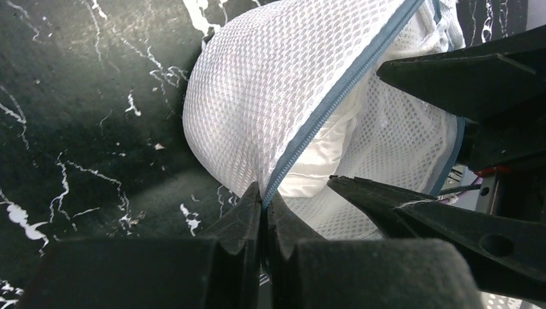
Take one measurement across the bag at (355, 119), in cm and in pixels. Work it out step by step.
Actual size ≈ 18.9 cm
Opposite edges: (183, 119), (459, 119)
Apparent size = 459 - 183 = 276 px
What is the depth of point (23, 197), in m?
0.179
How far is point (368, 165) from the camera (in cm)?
23.5
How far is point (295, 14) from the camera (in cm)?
13.9
